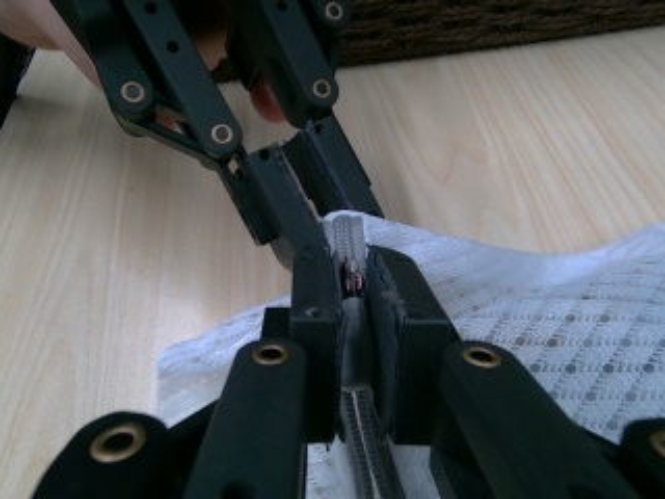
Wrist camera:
Prompt: Please tell me the depth of the surface at (260, 190) as seen from the camera.
(a) 12cm
(b) 6cm
(c) 24cm
Response: (a) 12cm

Prompt: Find the depth of the surface at (346, 221).
(a) 3cm
(b) 5cm
(c) 1cm
(d) 11cm
Response: (d) 11cm

Prompt: For this image, determine the depth of the surface at (439, 194).
(a) 58cm
(b) 35cm
(c) 21cm
(d) 12cm
Response: (c) 21cm

Prompt: in the picture how much farther away the surface at (77, 154) is than the surface at (115, 77)
(a) 8cm
(b) 12cm
(c) 19cm
Response: (b) 12cm

Prompt: Determine whether the surface at (42, 448) is positioned at a distance of less than 30cm from the camera.
(a) No
(b) Yes
Response: (b) Yes

Prompt: Depth to the surface at (21, 356), please.
(a) 27cm
(b) 17cm
Response: (b) 17cm

Prompt: Compute the norm of the vector from the surface at (346, 221) to the surface at (439, 194).
(a) 10cm
(b) 3cm
(c) 6cm
(d) 20cm
Response: (a) 10cm

